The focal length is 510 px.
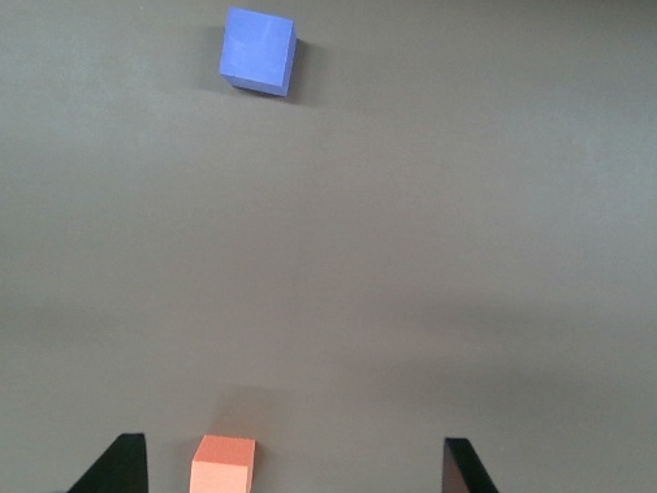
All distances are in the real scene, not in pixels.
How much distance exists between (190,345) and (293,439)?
16.2 cm

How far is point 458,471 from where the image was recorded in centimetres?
12.8

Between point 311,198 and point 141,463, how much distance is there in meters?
0.41

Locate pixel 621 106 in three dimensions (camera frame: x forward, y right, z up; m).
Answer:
(0.536, 0.312, 0.150)

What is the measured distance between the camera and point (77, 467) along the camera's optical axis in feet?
1.91

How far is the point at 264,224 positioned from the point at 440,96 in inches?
9.05

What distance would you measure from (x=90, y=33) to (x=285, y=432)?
0.48 metres

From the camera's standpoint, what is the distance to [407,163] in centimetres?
54.1

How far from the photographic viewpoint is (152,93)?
1.734 feet

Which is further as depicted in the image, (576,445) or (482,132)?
(576,445)

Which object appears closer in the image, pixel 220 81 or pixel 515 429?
pixel 220 81

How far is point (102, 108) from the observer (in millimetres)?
530

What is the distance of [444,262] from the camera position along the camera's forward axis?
55.5 cm

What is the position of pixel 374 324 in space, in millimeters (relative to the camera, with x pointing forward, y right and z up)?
(563, 51, -88)

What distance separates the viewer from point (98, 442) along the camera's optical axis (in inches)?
22.78

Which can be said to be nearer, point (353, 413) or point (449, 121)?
point (449, 121)

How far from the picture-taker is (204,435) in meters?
0.58

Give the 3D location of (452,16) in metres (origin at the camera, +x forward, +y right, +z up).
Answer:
(0.523, 0.127, 0.237)

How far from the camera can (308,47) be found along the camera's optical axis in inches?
20.66

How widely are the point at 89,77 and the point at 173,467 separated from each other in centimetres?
44.5

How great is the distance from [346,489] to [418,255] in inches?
11.53
